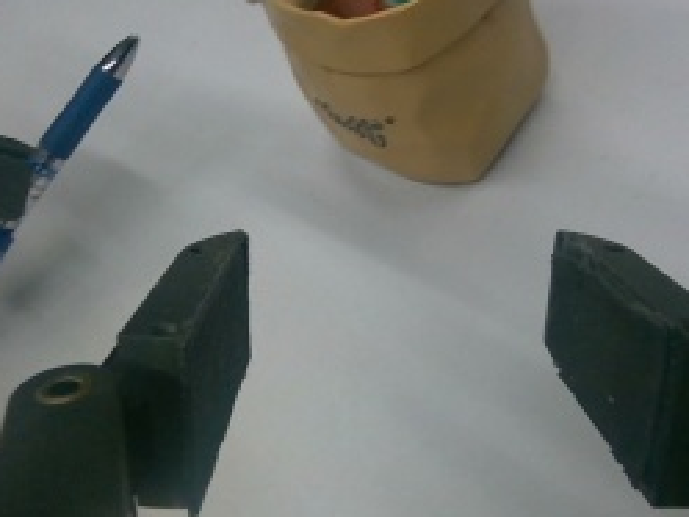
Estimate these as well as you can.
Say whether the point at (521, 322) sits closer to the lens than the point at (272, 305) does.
yes
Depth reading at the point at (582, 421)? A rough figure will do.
around 16 centimeters
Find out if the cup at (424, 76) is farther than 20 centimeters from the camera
no
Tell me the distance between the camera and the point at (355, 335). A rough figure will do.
around 19 centimeters
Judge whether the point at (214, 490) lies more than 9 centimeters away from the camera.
yes
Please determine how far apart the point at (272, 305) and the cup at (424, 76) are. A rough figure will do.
around 10 centimeters
